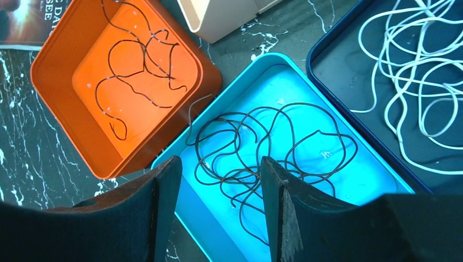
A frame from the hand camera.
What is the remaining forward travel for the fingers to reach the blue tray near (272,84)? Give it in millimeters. 123
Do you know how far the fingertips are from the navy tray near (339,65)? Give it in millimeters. 166
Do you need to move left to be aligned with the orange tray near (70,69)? yes
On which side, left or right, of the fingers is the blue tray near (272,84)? right
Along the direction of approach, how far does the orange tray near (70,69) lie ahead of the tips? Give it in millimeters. 209
